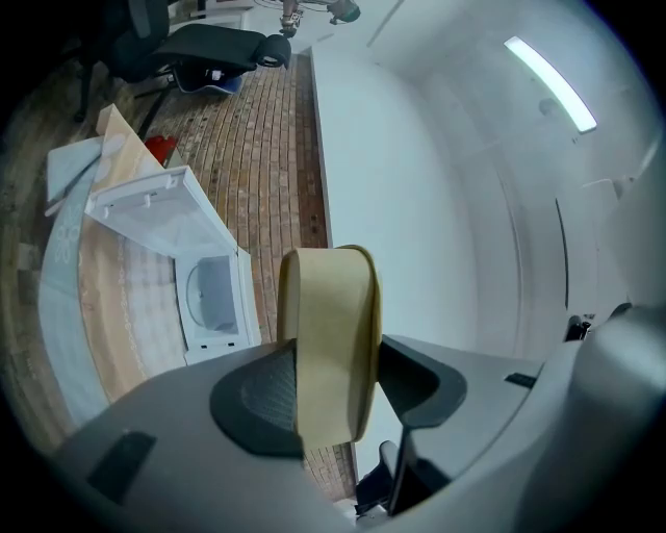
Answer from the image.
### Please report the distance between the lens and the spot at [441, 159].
1382 millimetres, roughly.

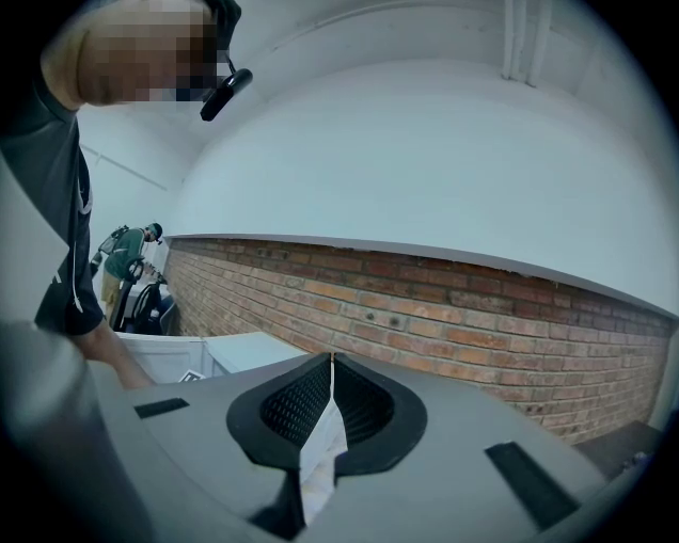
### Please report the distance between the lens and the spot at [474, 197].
370 millimetres, roughly.

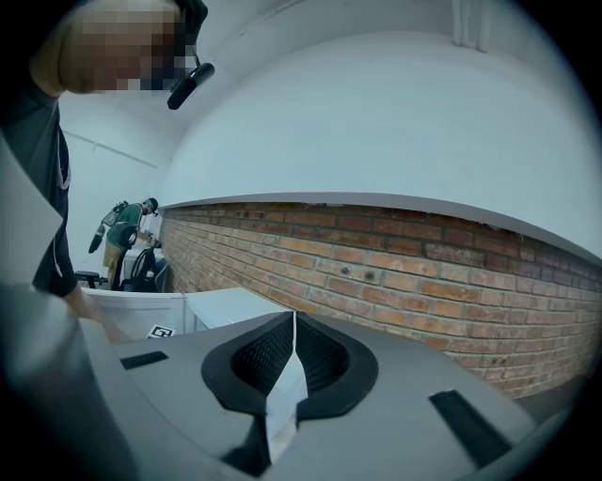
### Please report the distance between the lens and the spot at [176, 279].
1185 millimetres, roughly.

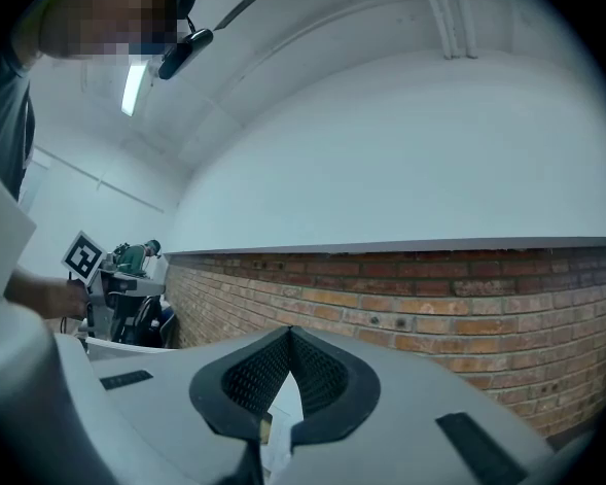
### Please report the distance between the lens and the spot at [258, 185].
885 millimetres, roughly.

